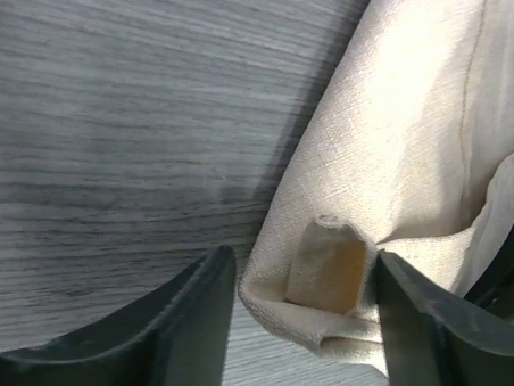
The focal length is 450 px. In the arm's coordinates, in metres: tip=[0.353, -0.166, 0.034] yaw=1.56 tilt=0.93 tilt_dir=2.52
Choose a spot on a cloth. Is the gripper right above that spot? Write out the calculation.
Cloth: at (432, 101)
Where the gripper would land: (300, 259)
Offset right in the image: about 0.077 m
Offset up in the image: about 0.056 m
Image right, in the arm's axes = (cos(yaw), sin(yaw)) = (cos(1.56), sin(1.56)) = (0.011, 1.000)
Image up, in the arm's axes = (-sin(yaw), cos(yaw)) = (-1.000, 0.011)
Move = offset right * image right + offset up * image up = 0.077 * (0.011, 1.000) + 0.056 * (-1.000, 0.011) = (-0.055, 0.078) m
Goal = tip + move = (0.353, -0.166) + (-0.055, 0.078) = (0.298, -0.088) m
Length of the move = sqrt((-0.055)^2 + 0.078^2) = 0.095 m
Lined up (within 0.02 m)? 0.095 >= 0.02, so no
